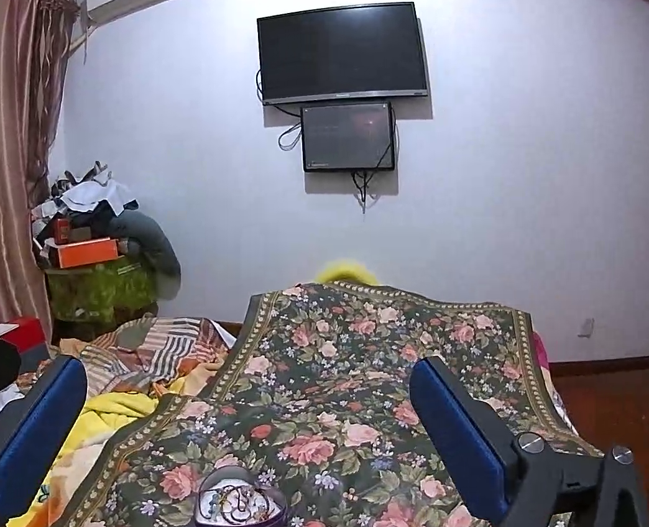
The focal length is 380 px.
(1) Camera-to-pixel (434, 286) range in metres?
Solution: 1.72 metres
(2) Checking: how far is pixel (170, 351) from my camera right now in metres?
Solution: 1.19 metres
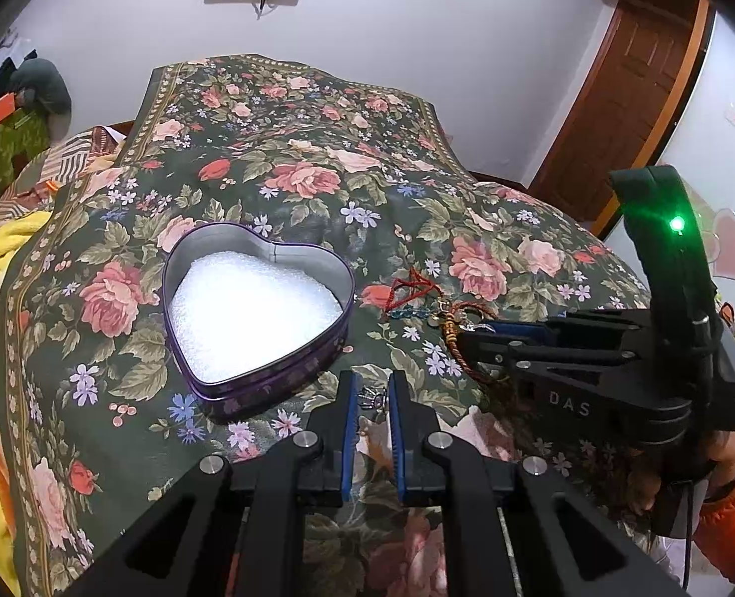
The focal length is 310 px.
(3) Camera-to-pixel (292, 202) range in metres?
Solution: 0.21 metres
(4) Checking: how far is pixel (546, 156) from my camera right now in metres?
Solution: 1.81 metres
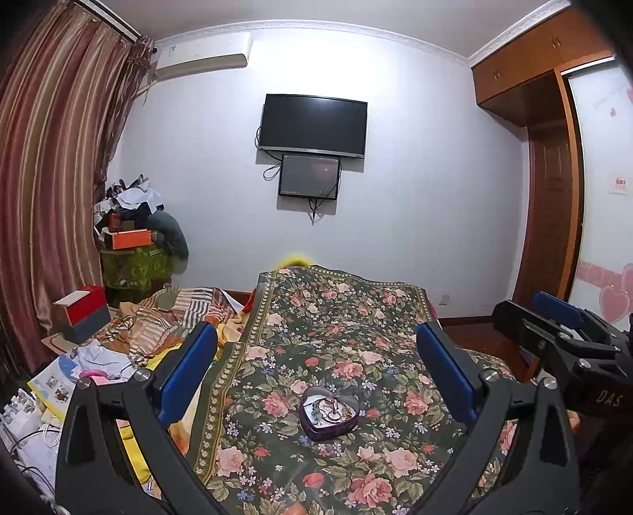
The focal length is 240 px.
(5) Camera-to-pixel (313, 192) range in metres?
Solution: 1.61 metres
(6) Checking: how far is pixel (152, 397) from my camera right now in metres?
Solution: 0.06 metres
